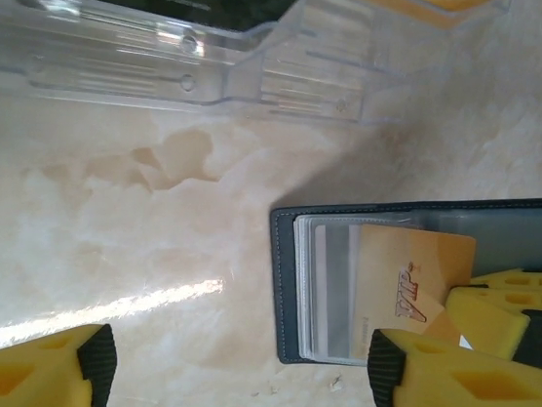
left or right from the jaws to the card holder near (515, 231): Right
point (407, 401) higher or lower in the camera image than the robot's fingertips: Lower
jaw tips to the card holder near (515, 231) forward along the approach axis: 9.8 cm
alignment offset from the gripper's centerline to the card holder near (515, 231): 13.8 cm right; 2.4 cm down
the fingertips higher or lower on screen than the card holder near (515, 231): Lower
